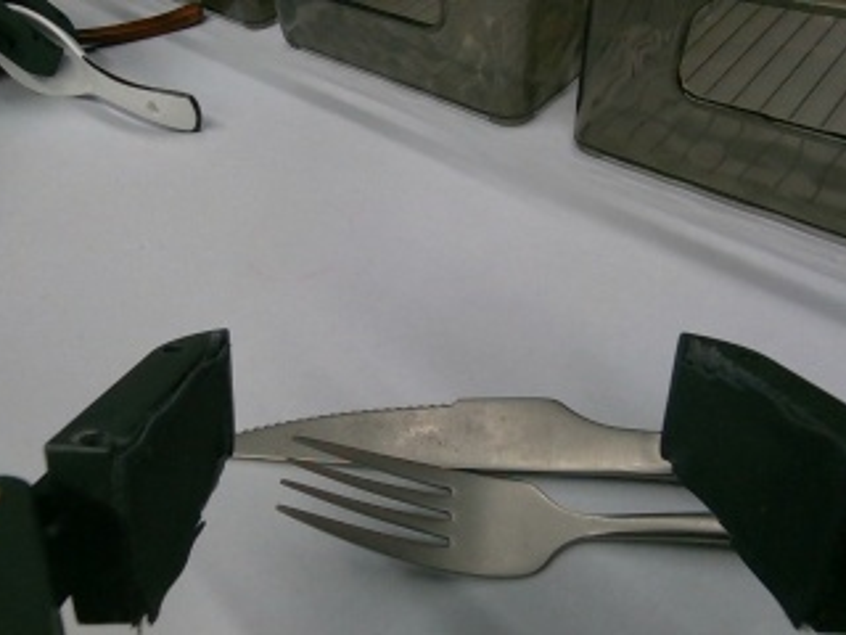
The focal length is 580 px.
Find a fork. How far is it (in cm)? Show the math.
Pixel: (500, 527)
Opposite edges: (493, 575), (512, 479)
Size in the image = sqrt((512 - 493)^2 + (575 - 479)^2) = 98 px
Real size: about 2.2 cm
Distance from the camera = focal length * real size / size in the image = 580 * 2.2 / 98 = 13.0 cm
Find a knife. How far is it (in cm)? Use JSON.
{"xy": [524, 435], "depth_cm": 14.3}
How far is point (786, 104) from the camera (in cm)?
21.2
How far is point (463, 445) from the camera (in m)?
0.14
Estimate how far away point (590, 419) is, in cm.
14.4
